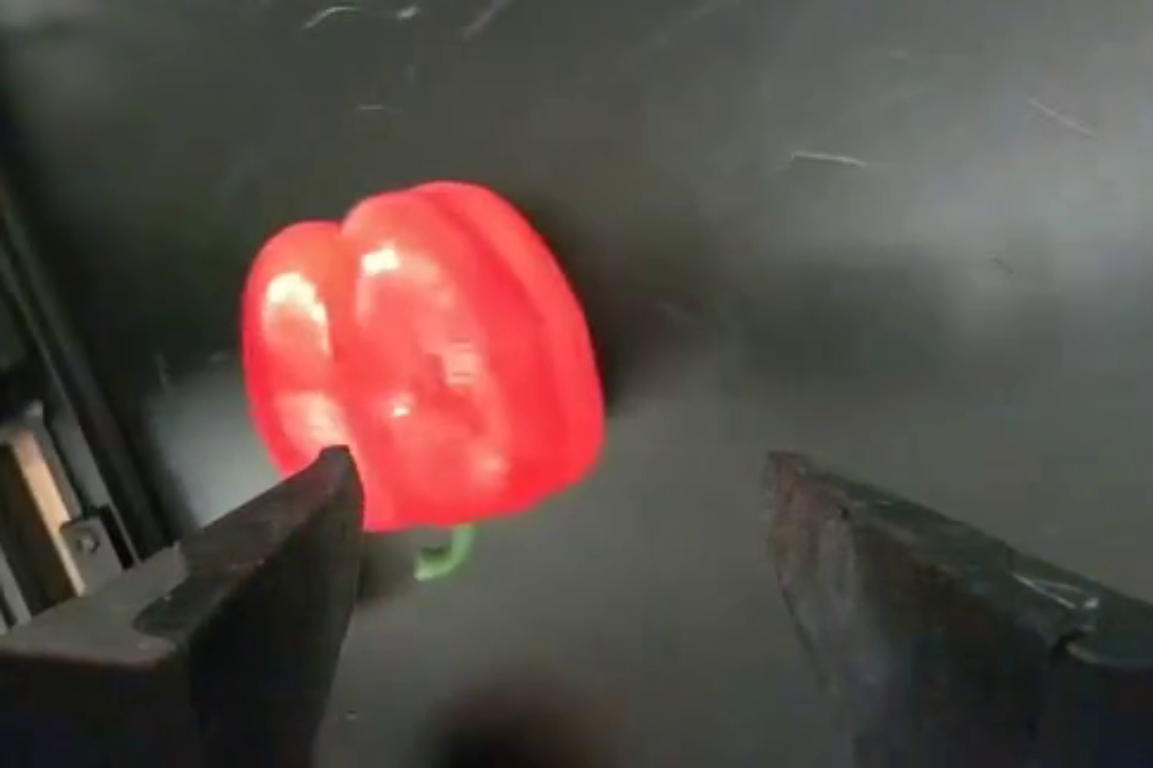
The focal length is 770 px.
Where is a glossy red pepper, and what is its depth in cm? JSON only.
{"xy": [419, 360], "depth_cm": 16.0}
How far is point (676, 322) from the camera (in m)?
0.207
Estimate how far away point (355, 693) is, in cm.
25.6
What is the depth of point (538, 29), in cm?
20.4
